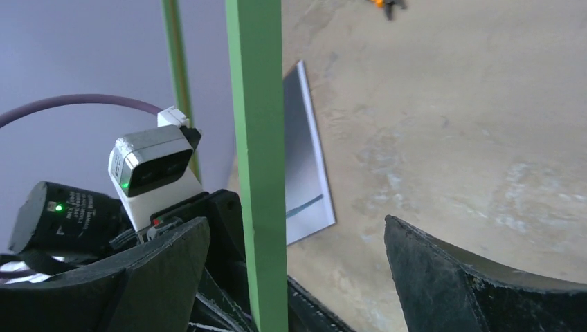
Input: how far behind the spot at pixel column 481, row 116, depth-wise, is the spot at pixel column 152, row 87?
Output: 0.392 m
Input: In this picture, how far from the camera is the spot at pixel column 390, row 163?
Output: 0.463 m
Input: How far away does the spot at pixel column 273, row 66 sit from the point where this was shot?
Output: 0.125 m
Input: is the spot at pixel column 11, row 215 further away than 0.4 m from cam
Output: yes
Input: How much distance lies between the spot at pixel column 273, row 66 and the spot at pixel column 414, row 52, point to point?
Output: 0.410 m
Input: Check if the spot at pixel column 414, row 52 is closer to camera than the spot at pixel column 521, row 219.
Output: no
